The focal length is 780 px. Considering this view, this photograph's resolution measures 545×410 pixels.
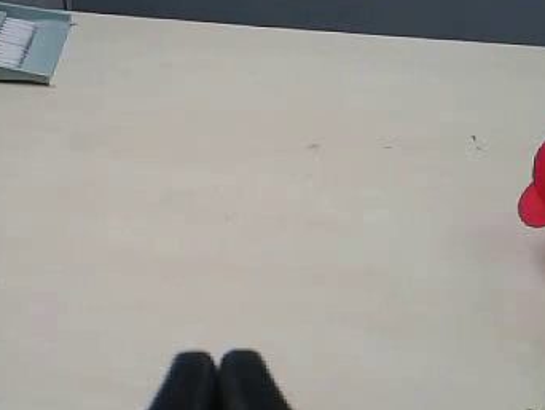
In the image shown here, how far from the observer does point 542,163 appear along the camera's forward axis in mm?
370

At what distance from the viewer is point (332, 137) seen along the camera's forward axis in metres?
0.522

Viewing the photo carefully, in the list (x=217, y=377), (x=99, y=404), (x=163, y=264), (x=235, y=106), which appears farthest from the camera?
(x=235, y=106)

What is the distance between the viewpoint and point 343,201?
460mm

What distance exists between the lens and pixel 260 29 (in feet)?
2.213

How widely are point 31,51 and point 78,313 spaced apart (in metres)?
0.290

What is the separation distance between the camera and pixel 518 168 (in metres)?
0.504

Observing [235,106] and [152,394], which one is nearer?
[152,394]

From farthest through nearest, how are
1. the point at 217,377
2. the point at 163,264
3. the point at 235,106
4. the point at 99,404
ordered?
the point at 235,106 → the point at 163,264 → the point at 99,404 → the point at 217,377

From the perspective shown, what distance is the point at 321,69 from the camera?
2.008 feet

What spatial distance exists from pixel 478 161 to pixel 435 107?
0.245 ft

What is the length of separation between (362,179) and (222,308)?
0.147m

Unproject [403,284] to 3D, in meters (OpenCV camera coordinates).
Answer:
(0.066, 0.040, 0.401)

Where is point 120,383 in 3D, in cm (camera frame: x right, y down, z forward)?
(-6.5, 7.6, 33.1)

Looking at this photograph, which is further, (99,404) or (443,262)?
(443,262)

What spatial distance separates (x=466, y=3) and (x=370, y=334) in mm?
599

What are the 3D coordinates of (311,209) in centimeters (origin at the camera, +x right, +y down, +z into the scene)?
(2.2, 0.3, 45.0)

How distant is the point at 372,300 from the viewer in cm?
38.9

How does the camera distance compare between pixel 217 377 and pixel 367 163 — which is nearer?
pixel 217 377

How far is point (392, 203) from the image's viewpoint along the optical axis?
1.516 feet

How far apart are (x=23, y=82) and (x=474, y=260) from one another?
0.340 meters

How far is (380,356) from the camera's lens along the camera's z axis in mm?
359

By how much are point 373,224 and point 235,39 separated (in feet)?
0.898
